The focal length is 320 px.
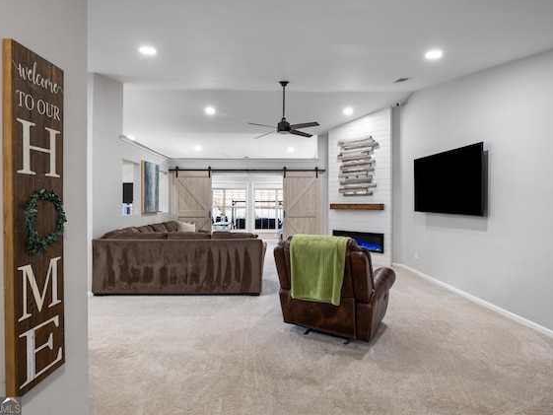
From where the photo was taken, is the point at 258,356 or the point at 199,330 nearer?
the point at 258,356

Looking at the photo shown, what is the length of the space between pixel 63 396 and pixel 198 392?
33.0 inches

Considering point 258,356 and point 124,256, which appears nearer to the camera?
point 258,356

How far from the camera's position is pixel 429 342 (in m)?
2.85

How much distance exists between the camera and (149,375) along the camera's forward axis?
230 cm

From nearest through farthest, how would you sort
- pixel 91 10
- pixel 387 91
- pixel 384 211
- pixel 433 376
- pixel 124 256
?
1. pixel 433 376
2. pixel 91 10
3. pixel 124 256
4. pixel 387 91
5. pixel 384 211

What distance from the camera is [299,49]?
3541mm

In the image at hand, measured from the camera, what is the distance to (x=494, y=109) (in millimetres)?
3801

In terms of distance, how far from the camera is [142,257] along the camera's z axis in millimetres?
4209

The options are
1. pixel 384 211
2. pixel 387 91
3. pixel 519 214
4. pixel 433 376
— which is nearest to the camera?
pixel 433 376

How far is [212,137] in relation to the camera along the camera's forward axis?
334 inches

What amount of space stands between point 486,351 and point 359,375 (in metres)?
1.25

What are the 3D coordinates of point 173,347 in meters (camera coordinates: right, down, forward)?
(-0.89, 1.21, 2.74)

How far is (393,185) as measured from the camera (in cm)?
609

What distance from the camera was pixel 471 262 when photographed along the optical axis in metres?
4.12

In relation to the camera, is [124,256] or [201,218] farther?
[201,218]

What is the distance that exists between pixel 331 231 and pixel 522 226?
423cm

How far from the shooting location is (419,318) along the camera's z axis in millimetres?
3430

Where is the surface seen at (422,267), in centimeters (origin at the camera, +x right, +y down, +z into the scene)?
(241, 99, 525)

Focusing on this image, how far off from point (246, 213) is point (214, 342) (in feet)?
26.8

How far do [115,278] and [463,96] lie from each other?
17.3 feet

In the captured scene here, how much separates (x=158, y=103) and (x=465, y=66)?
483 cm

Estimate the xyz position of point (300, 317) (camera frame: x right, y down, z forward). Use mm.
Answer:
(225, 1050, 3018)
